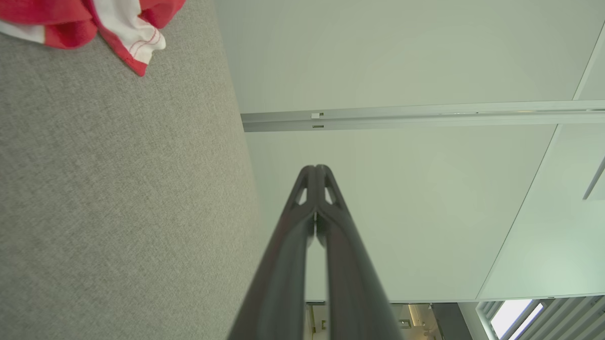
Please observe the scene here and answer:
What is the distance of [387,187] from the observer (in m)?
0.871

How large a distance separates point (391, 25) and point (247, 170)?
0.495 m

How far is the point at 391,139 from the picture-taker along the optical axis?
764mm

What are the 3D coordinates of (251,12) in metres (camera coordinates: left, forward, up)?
(0.125, 0.591, 0.391)

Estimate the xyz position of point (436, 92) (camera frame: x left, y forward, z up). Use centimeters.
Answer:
(-37.2, 66.2, 21.6)

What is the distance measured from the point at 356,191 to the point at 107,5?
83.9 centimetres

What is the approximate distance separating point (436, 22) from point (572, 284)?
138.6 centimetres

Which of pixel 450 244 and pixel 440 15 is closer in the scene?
pixel 440 15

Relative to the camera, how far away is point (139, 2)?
0.477 feet

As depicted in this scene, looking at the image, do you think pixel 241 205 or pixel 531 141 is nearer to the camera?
pixel 241 205

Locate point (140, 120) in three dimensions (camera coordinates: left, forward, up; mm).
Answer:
(124, 187, 38)

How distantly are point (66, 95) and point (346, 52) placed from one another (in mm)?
611

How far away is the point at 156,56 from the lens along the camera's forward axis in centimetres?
20.3

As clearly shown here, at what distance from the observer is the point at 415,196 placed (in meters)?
0.884

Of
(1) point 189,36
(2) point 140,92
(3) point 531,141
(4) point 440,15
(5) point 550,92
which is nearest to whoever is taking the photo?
(2) point 140,92

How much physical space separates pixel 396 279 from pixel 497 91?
897 millimetres

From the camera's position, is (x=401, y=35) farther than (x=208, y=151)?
Yes

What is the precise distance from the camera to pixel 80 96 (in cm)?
14.1

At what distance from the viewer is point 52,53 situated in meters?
0.124

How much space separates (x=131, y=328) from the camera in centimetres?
18.2

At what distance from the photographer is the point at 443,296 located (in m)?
1.194

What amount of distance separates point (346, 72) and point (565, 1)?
533 mm

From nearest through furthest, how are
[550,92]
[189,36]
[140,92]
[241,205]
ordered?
[140,92] < [189,36] < [241,205] < [550,92]
